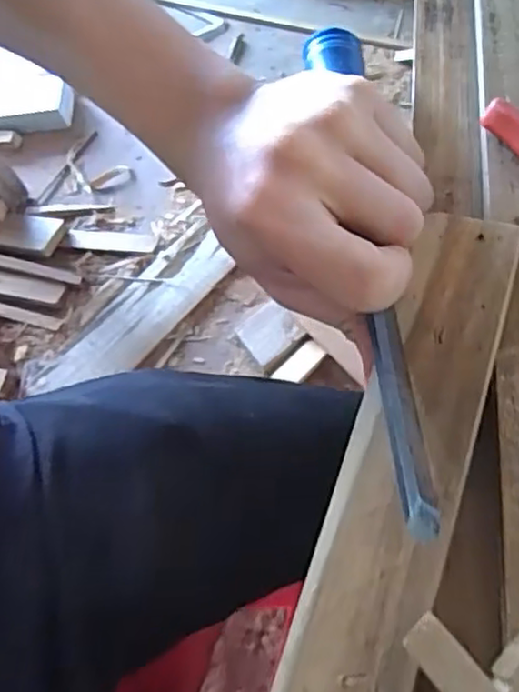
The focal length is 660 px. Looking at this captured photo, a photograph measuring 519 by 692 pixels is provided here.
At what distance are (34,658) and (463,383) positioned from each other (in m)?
0.290

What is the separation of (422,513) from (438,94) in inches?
7.60

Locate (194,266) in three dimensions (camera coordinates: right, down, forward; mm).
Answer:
(-112, -158, 1266)

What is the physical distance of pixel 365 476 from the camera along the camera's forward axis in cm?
22.2

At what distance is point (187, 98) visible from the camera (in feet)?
0.864

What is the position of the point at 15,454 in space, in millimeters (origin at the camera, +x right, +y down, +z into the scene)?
(-132, 54, 428)

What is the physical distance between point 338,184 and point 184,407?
27.9cm

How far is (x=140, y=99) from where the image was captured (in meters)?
0.271

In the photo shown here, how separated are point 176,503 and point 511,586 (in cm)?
29.1

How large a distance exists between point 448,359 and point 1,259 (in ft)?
4.029

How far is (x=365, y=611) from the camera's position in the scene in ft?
0.695

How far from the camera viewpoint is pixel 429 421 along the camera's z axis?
0.218m

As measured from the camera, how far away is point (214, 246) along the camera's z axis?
4.151 feet

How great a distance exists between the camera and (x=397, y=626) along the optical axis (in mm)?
206

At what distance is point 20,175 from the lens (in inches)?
55.71

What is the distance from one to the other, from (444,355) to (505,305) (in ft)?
0.090

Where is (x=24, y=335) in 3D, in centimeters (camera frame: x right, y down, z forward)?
(-39.7, -3.6, 127.6)

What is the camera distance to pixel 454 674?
0.528 ft
